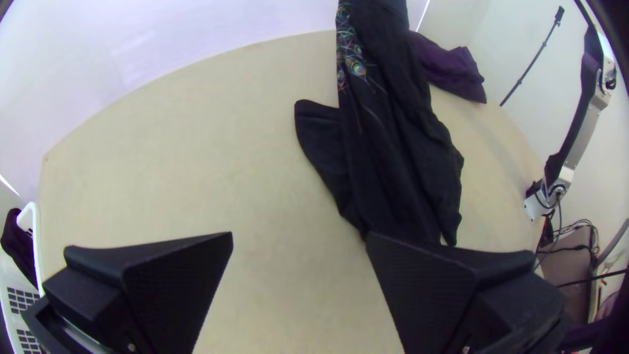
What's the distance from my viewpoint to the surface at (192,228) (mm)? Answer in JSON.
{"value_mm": 250}
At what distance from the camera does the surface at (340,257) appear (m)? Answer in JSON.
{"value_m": 0.251}
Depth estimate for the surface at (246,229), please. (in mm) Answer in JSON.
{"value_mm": 257}
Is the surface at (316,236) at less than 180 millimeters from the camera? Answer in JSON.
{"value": false}
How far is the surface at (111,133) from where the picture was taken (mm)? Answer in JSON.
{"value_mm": 306}
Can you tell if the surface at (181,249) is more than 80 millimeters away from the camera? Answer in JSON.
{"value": false}
